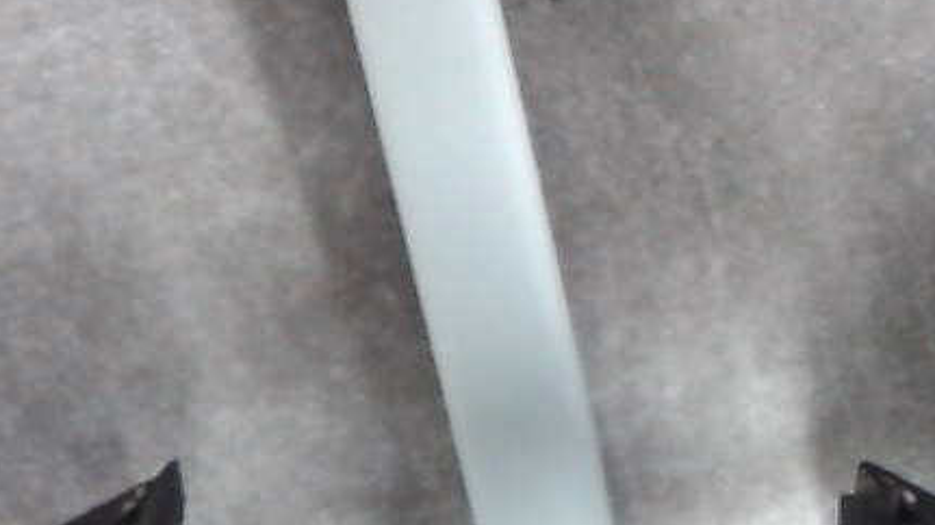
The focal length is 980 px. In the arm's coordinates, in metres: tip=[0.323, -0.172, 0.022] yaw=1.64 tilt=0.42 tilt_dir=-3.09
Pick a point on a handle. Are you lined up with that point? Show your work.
Handle: pixel (471, 302)
Where the gripper would land: (519, 500)
Gap right in the picture ≈ -0.006 m
Gap up in the picture ≈ 0.026 m
Picture right, in the arm's axes = (cos(yaw), sin(yaw)) = (cos(1.64), sin(1.64)) = (-0.069, 0.998)
Picture up, in the arm's axes = (-sin(yaw), cos(yaw)) = (-0.998, -0.069)
Move = gap right × picture right + gap up × picture up = -0.006 × (-0.069, 0.998) + 0.026 × (-0.998, -0.069) = (-0.026, -0.008) m
Goal = tip + move = (0.323, -0.172) + (-0.026, -0.008) = (0.297, -0.180) m
Distance to move = √((-0.026)² + (-0.008)²) = 0.027 m
Lined up (within 0.02 m)? 0.027 ≥ 0.02, so no
